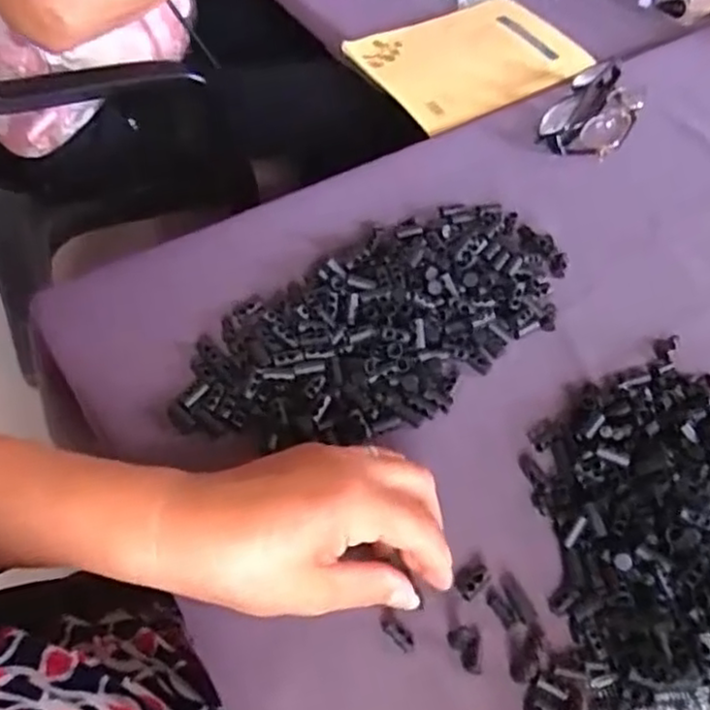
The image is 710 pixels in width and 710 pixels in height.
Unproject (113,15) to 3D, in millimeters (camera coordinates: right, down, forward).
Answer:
(-215, -303, 593)

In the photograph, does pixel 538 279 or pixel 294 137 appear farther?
pixel 294 137

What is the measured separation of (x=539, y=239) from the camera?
0.480 meters

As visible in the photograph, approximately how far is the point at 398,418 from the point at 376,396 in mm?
18

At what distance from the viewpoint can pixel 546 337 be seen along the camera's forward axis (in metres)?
0.448

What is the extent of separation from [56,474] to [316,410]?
13.8 cm

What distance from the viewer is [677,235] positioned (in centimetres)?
50.7

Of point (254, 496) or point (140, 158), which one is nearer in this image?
point (254, 496)

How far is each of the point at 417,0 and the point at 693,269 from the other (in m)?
0.427

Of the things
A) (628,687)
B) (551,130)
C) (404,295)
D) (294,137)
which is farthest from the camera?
(294,137)

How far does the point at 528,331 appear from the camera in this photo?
1.457 ft

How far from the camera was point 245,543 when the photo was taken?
0.291 metres

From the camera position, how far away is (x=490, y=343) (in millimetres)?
430

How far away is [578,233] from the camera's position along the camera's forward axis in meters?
0.499

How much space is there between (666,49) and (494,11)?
0.175m

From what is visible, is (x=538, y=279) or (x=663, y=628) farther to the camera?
(x=538, y=279)

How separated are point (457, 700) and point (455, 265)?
0.827 feet

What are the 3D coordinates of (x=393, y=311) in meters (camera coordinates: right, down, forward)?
(0.024, -0.027, 0.417)

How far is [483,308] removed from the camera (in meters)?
0.436

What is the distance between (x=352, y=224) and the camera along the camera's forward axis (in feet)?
1.574

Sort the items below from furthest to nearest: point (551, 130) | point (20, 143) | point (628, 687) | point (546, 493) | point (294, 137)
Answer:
point (294, 137)
point (20, 143)
point (551, 130)
point (546, 493)
point (628, 687)

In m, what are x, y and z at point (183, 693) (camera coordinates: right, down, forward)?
(-0.086, 0.170, 0.351)

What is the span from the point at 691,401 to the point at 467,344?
0.139 metres
